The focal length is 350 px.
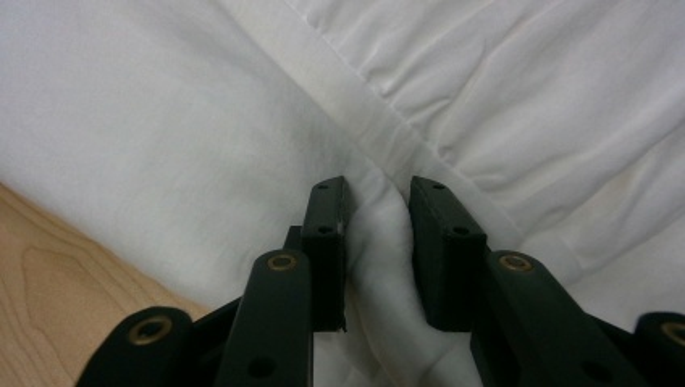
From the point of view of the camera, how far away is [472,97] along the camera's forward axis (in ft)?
0.39

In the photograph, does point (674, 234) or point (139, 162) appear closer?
point (674, 234)

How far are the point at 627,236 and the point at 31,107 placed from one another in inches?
9.53

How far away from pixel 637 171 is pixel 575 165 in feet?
0.05

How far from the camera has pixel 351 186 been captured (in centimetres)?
12.4

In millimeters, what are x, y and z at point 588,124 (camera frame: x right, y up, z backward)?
(77, 21, -108)

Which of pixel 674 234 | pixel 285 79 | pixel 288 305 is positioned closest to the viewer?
pixel 288 305

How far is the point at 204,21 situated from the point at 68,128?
7.8cm

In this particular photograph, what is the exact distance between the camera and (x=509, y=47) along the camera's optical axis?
0.12 metres

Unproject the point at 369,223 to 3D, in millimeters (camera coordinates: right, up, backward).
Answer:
(9, -9, -110)

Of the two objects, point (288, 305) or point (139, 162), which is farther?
point (139, 162)

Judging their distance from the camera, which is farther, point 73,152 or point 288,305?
point 73,152

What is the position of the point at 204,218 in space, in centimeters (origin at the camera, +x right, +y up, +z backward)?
(-5.3, -1.0, -13.5)

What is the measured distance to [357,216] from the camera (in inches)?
4.49

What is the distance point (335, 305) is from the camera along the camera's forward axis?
80 millimetres

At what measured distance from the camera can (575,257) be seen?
4.20 inches

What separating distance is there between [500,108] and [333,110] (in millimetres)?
60

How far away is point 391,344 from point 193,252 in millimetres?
84

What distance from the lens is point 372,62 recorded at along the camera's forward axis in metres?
0.13

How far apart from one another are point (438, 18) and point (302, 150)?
76 mm

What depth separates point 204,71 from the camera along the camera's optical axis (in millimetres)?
146

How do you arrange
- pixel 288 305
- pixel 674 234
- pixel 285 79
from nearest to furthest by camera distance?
pixel 288 305 → pixel 674 234 → pixel 285 79

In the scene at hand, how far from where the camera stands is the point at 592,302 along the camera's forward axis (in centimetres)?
10.3
